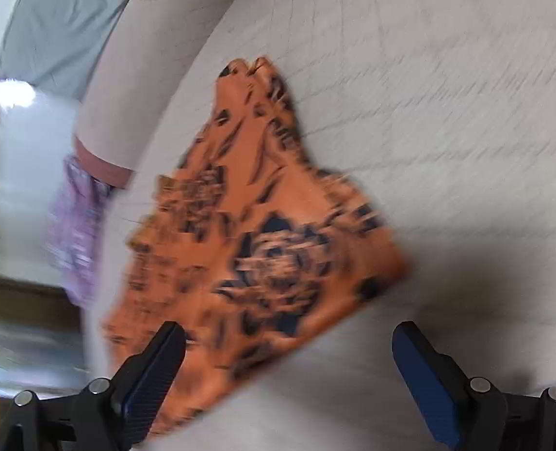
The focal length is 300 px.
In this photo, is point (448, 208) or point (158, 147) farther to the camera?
point (158, 147)

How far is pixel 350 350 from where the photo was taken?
0.133m

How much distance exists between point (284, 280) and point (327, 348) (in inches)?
1.67

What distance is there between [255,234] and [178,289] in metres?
0.119

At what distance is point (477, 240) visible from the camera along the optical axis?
100 mm

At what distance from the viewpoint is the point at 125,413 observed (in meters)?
0.060

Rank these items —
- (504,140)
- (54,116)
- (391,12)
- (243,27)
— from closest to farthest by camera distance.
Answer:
(504,140)
(391,12)
(243,27)
(54,116)

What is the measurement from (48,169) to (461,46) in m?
1.272

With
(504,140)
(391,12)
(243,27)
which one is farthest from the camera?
(243,27)

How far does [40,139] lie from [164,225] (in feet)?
3.125

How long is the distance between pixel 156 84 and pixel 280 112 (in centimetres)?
54.9

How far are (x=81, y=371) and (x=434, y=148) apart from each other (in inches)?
61.41

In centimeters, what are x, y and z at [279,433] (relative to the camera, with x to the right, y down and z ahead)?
(0.0, 12.7, 15.1)

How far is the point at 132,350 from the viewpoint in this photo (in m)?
0.331

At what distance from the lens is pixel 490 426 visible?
4.6 cm

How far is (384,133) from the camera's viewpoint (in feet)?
0.484

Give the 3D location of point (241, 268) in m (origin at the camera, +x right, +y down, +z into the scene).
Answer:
(-0.021, 0.025, 0.174)

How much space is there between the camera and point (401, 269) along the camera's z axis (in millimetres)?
118

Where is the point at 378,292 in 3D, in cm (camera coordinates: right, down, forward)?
(4.2, 2.8, 11.9)

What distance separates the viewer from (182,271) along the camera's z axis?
24.7 cm

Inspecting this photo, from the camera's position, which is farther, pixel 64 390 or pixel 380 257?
pixel 64 390

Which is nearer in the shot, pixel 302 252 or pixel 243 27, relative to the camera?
pixel 302 252

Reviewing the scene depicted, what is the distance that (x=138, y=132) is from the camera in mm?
659
